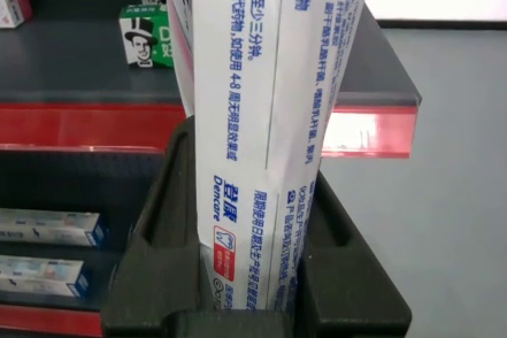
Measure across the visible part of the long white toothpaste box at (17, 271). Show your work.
Physical span ≈ 5.6 cm
Opposite edges: (16, 291), (19, 256)
Span in the image = sqrt((19 - 16)^2 + (291 - 256)^2) = 35 px
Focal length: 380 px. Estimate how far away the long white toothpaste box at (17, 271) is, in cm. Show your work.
Depth = focal length * physical span / span in the image = 380 * 5.6 / 35 = 60.8 cm
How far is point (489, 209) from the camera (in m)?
1.23
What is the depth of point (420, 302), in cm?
105.5
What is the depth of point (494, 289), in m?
1.06
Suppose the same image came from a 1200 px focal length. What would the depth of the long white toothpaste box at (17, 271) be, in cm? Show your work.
Depth = focal length * physical span / span in the image = 1200 * 5.6 / 35 = 192.0 cm
